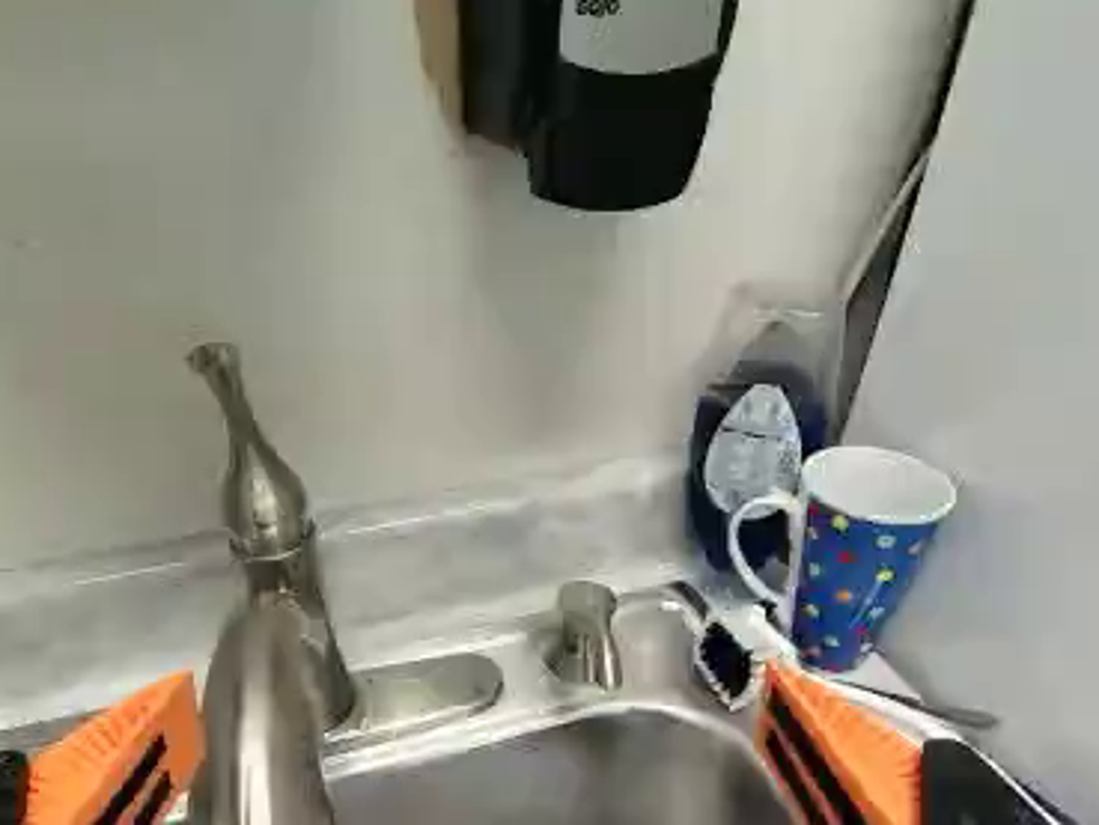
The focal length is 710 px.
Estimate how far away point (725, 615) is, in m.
0.486
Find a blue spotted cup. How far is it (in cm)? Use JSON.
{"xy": [871, 507], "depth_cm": 44.9}
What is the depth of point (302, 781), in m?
0.232
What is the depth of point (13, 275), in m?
0.380
